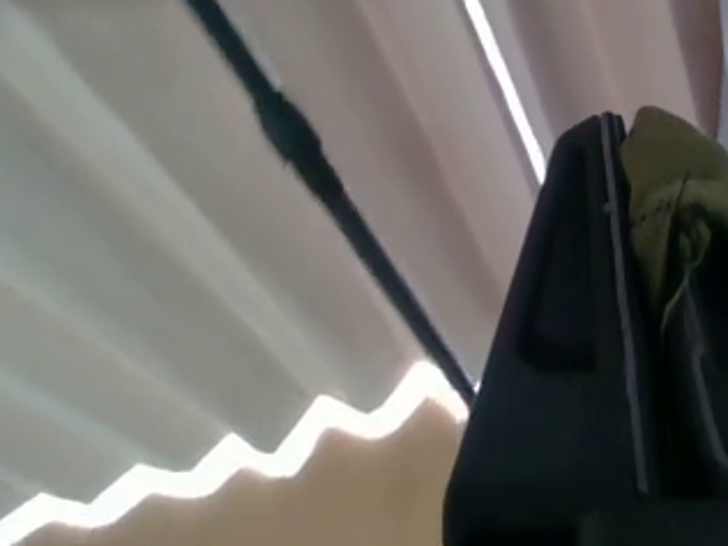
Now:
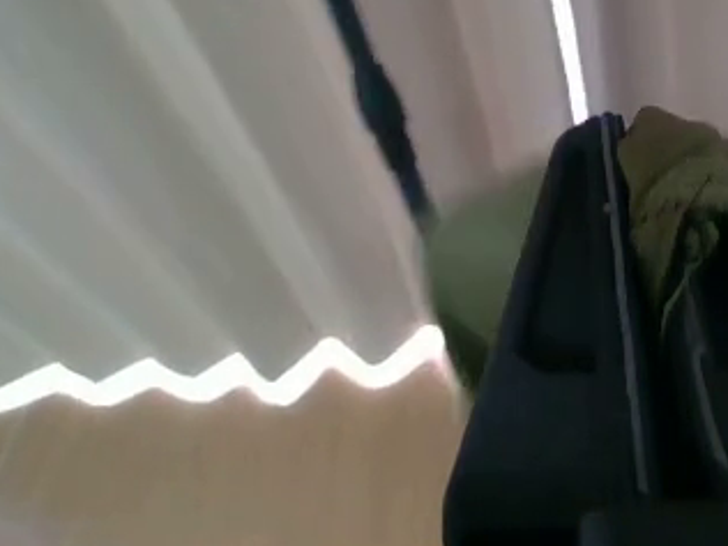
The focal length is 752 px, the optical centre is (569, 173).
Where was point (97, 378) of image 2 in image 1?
[90, 498]
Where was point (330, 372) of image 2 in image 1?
[329, 431]
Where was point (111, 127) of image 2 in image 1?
[49, 226]
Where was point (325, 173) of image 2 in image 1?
[279, 232]
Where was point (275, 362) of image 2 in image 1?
[270, 434]
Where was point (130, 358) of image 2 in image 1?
[120, 467]
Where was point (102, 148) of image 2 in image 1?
[44, 250]
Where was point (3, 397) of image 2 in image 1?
out of view
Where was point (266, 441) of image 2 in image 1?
[276, 518]
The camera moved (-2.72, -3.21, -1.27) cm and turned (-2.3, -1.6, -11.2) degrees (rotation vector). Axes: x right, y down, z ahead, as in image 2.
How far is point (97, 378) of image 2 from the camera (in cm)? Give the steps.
Match in image 1: (90, 498)
Lens distortion: too large to triangulate
Depth by eye ≈ 128.7 cm
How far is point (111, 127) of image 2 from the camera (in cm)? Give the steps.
Match in image 1: (49, 226)
Lens distortion: small
With the camera's turn undone = (49, 226) rotated by (2.3, 1.6, 11.2) degrees = (82, 97)
Disparity in y = 97 − 127 = -30 px
Pixels from centre = 97 − 173 = -76 px
Depth = (focal length × move down − pixels from centre × move ahead) / disparity = (752 × (-3.21) − (-76) × (-1.27)) / (-30) = (-2413.92 − 96.52) / (-30) = -2510.44 / (-30) = 83.7 cm
